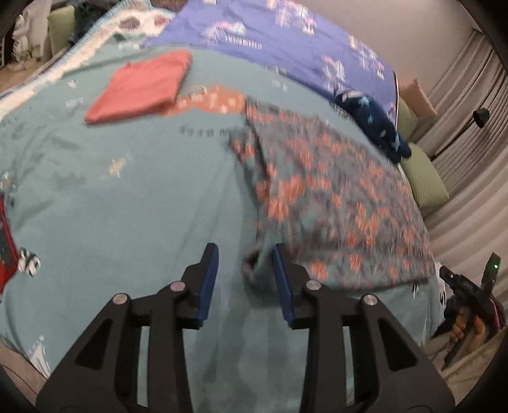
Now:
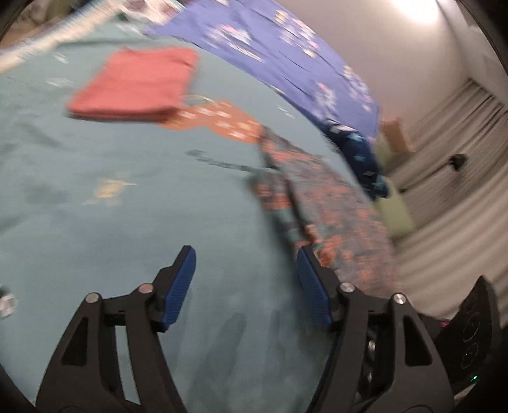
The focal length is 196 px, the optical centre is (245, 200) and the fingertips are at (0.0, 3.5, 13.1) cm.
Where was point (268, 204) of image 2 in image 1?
[241, 158]
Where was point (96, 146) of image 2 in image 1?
[108, 142]
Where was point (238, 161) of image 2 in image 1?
[220, 129]
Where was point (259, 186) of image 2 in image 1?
[234, 142]
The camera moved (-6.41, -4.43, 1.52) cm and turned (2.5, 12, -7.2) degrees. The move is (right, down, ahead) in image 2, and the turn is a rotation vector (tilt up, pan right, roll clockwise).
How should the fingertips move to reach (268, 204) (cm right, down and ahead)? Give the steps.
Match in image 1: (241, 158)
Lens distortion: small
Corrected for the turn = (241, 158) rotated by (-2.5, -12, 7.2) degrees = (204, 163)
Shift in x = 204 − 268 = -64 px
Pixels from centre = 204 − 245 = -41 px
Depth = (focal length × move right − pixels from centre × move ahead) / shift = (196 × (-6.41) − (-41) × 1.52) / (-64) = (-1256.36 − (-62.32)) / (-64) = -1194.04 / (-64) = 18.7 cm
Right of the camera = (x − centre x) × depth / focal length = (268 − 245) × 18.7 / 196 = 2.2 cm
Down from the camera = (y − centre y) × depth / focal length = (204 − 200) × 18.7 / 196 = 0.4 cm
Offset = (right, down, depth) − fingertips = (2.2, 0.4, 18.7) − (0.0, 3.5, 13.1) = (2.2, -3.1, 5.6) cm
If I closed now, would that point be between the fingertips? no
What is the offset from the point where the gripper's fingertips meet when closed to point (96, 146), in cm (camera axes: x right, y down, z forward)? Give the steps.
Match in image 1: (108, 142)
Lens distortion: too large to triangulate
Estimated depth ≈ 18.1 cm
Right of the camera ≈ -18.3 cm
Down from the camera ≈ -6.7 cm
Offset = (right, down, depth) − fingertips = (-18.3, -6.7, 18.1) − (0.0, 3.5, 13.1) = (-18.3, -10.2, 5.0) cm
If I closed now, would that point be between the fingertips? no
